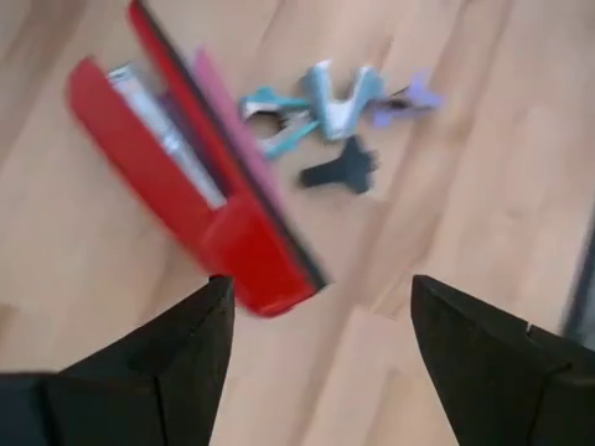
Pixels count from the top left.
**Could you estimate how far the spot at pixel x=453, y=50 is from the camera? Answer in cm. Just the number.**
33.6

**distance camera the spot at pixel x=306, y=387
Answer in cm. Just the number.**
28.1

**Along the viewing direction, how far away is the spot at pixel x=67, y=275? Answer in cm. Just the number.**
24.5

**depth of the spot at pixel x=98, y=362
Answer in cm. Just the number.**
6.1

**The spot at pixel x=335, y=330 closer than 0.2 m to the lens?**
No.

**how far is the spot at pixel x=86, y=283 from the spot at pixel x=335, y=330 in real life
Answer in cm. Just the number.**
17.0

